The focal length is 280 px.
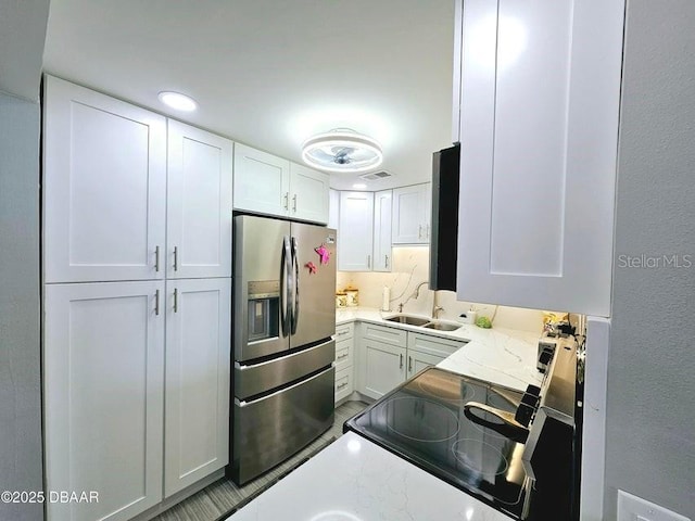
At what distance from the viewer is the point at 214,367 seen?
1775mm

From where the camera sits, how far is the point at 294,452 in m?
2.11

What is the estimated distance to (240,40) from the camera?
3.27 feet

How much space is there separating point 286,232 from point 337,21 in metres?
1.34

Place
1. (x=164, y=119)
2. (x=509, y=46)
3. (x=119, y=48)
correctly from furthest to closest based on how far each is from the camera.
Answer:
(x=164, y=119), (x=119, y=48), (x=509, y=46)

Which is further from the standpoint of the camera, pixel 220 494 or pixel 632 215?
pixel 220 494

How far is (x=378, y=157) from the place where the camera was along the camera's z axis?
1773mm

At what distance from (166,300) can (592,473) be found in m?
1.82

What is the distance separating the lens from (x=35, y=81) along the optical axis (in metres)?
0.75

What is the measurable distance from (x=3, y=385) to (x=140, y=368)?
72cm

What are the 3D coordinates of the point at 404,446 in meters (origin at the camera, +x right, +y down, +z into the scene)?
(0.18, 0.60, 0.89)

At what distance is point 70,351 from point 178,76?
52.1 inches

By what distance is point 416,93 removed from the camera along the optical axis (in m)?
1.30

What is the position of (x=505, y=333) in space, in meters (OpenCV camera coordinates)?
(1.39, 0.65, 2.44)

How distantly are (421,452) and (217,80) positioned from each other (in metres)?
1.65

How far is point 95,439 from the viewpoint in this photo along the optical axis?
4.37 ft

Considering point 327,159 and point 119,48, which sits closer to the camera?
point 119,48

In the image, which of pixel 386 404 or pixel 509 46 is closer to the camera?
pixel 509 46

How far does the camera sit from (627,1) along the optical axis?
0.44m

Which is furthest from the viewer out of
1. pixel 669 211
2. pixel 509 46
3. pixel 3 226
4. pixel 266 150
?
pixel 266 150

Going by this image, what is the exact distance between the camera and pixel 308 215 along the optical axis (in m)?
2.37

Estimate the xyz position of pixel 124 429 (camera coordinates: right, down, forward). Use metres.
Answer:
(-1.14, 0.87, 1.42)

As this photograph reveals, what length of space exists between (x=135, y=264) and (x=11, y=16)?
1143 millimetres
